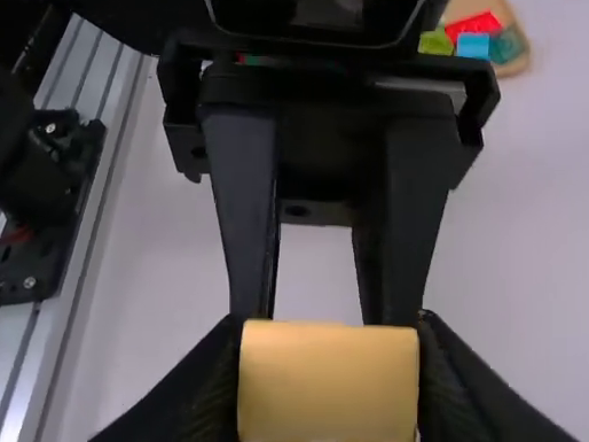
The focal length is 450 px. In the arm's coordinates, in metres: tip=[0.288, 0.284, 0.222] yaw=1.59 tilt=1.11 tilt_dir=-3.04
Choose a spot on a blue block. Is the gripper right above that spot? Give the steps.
Blue block: pixel (474, 45)
Going straight down, the gripper lands at: (330, 336)
Error right in the image ≈ 0.117 m
Error up in the image ≈ 0.359 m
Image right, in the arm's axes = (cos(yaw), sin(yaw)) = (cos(1.59), sin(1.59)) = (-0.019, 1.000)
Image up, in the arm's axes = (-sin(yaw), cos(yaw)) = (-1.000, -0.019)
Move = error right × image right + error up × image up = 0.117 × (-0.019, 1.000) + 0.359 × (-1.000, -0.019) = (-0.361, 0.110) m
Target = tip + move = (0.288, 0.284) + (-0.361, 0.110) = (-0.073, 0.394) m
Length of the move = √((-0.361)² + 0.110²) = 0.377 m
Lined up (within 0.02 m)? 0.377 ≥ 0.02, so no
